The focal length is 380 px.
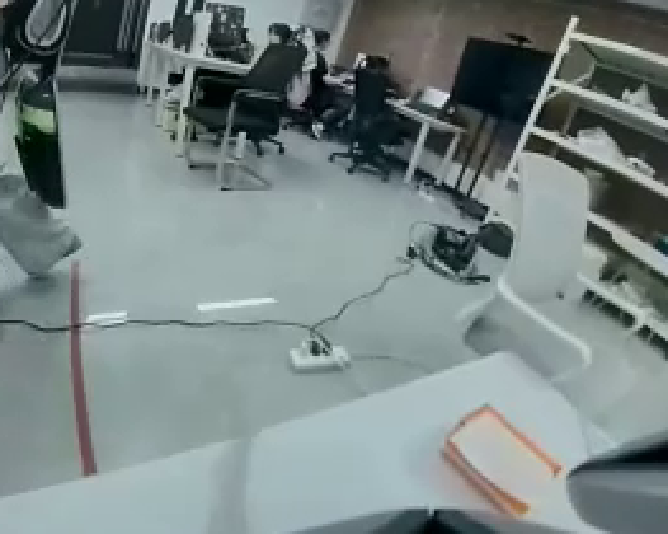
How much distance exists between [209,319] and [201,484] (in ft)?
3.299

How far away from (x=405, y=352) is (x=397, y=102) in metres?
3.615

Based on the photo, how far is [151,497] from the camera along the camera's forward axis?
37.8 centimetres

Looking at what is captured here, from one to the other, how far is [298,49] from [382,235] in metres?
1.385

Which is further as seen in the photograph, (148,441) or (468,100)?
(468,100)

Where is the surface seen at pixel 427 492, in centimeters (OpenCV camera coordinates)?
(11.5, 29.9, 44.4)

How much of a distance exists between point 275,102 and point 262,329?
1.671 meters

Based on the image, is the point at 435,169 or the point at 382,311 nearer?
the point at 382,311

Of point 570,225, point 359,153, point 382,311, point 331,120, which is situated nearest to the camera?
point 570,225

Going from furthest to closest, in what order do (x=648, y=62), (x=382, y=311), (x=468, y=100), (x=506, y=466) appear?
(x=468, y=100) → (x=648, y=62) → (x=382, y=311) → (x=506, y=466)

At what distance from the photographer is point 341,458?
475mm

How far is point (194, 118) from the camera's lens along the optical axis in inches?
97.20

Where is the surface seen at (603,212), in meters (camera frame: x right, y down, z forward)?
(2.202, -0.527, 2.705)

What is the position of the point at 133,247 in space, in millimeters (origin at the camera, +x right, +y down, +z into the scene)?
(-884, -97, 1681)

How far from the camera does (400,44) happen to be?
497.3cm

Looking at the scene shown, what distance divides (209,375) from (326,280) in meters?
0.787

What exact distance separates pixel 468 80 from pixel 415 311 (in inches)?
118.56

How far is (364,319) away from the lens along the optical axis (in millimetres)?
1581

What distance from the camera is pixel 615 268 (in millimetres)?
2566

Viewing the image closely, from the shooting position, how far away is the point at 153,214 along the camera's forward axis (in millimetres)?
2005

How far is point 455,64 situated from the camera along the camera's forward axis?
4.209m

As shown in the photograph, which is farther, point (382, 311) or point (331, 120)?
point (331, 120)

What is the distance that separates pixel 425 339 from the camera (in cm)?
154.8
